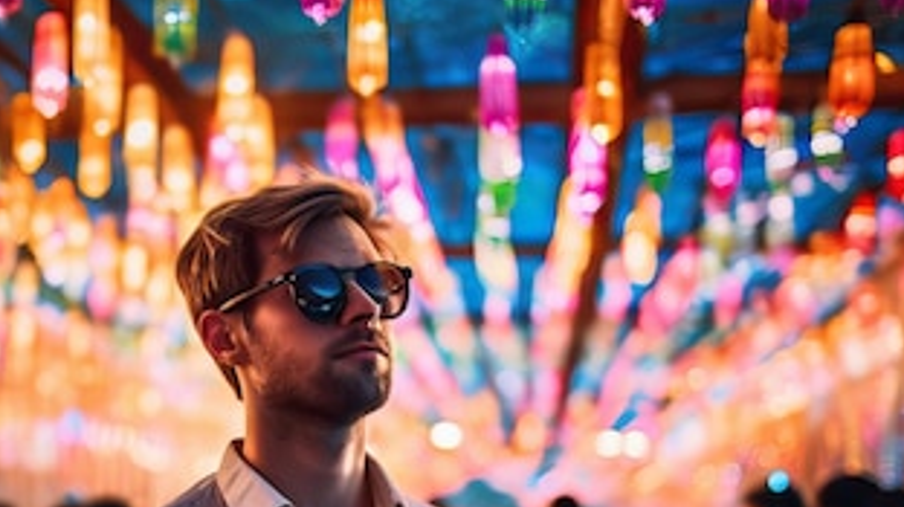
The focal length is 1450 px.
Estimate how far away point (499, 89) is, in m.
4.055
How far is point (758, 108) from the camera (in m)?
3.902
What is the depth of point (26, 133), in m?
4.629
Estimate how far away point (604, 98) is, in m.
4.023
